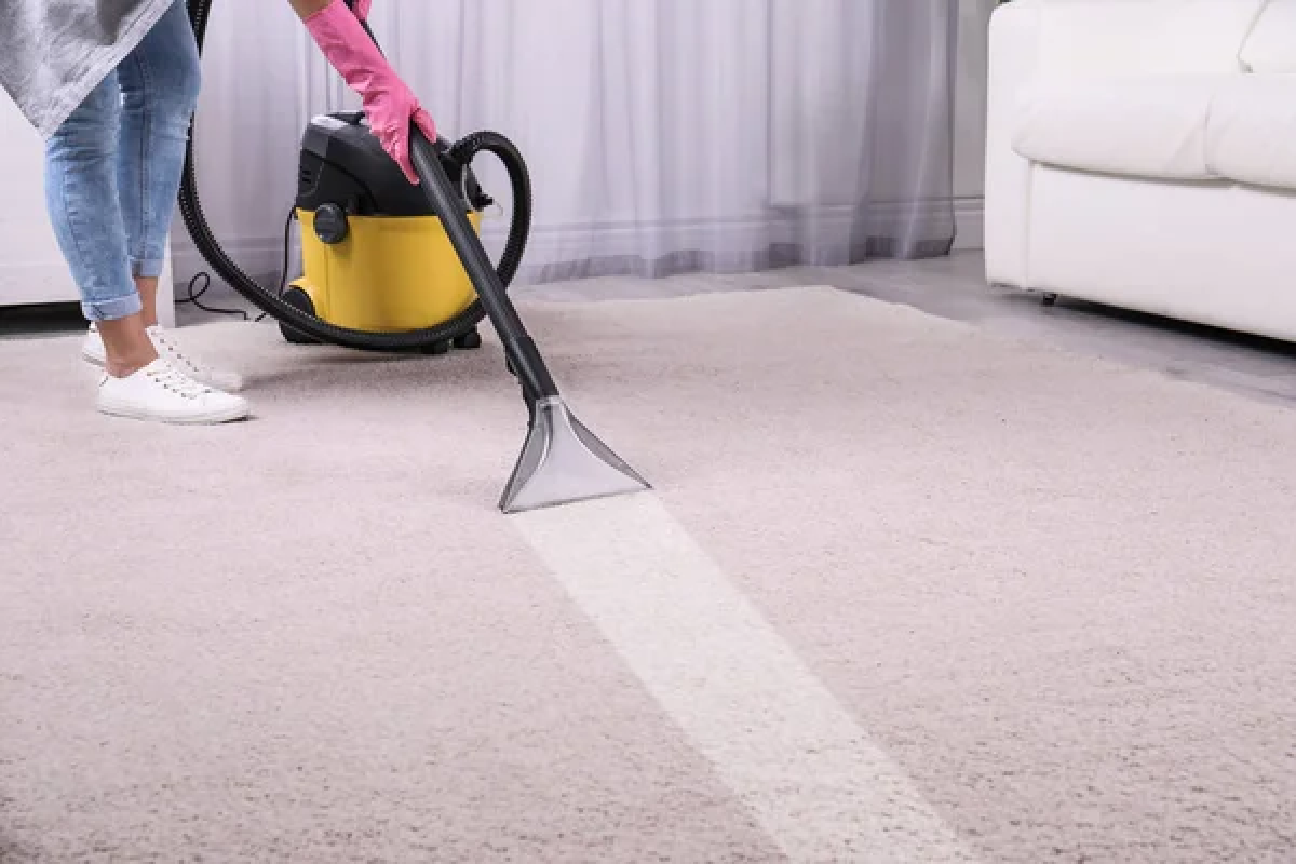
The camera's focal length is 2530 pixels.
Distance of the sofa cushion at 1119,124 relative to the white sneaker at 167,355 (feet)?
6.2 feet
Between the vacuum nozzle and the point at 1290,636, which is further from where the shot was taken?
the vacuum nozzle
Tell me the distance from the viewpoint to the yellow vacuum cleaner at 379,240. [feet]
15.4 feet
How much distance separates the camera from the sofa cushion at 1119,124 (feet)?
16.2 feet
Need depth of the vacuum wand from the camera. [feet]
12.1 feet
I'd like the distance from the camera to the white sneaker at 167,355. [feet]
14.6 feet
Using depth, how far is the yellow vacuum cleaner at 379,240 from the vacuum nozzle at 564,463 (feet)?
3.8 feet
